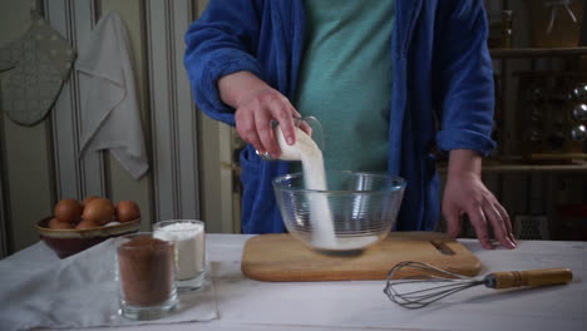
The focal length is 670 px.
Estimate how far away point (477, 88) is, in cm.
127.4
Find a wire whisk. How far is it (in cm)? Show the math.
Location: (449, 283)
Opposite edges: (384, 288), (572, 276)
Size in pixels = √((572 − 384)² + (288 − 276)²) = 188 px
True size ≈ 26.2 cm
Distance = focal length × true size ÷ size in pixels = 670 × 26.2 ÷ 188 = 93.4 cm
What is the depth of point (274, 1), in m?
1.267
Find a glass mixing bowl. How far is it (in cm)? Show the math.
Location: (340, 208)
Opposite edges: (280, 211), (399, 207)
Size in pixels = √((399 − 280)² + (211 − 207)²) = 119 px
True size ≈ 18.0 cm
Distance = focal length × true size ÷ size in pixels = 670 × 18.0 ÷ 119 = 101.3 cm
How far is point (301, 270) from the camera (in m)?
0.968
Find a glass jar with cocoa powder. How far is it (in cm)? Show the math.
Location: (146, 276)
Opposite edges: (142, 232), (149, 319)
Size in pixels = √((149 − 142)² + (319 − 232)²) = 87 px
True size ≈ 11.0 cm
Distance = focal length × true size ÷ size in pixels = 670 × 11.0 ÷ 87 = 84.7 cm
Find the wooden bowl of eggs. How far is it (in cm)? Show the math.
Location: (87, 223)
Opposite edges: (39, 233), (139, 212)
Size in pixels = √((139 − 39)² + (233 − 212)²) = 102 px
True size ≈ 18.0 cm
Distance = focal length × true size ÷ size in pixels = 670 × 18.0 ÷ 102 = 118.2 cm
